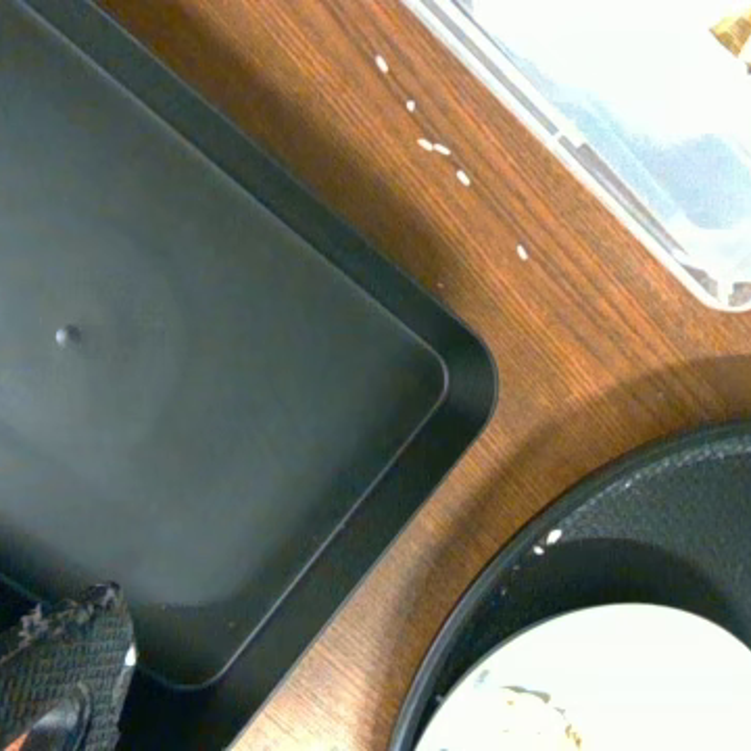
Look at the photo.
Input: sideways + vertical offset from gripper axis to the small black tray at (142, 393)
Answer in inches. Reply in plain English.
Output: Shift 4.8 in to the left and 1.8 in down.
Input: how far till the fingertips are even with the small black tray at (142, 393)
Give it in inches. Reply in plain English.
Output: Roughly 6.0 in ahead of the tips.
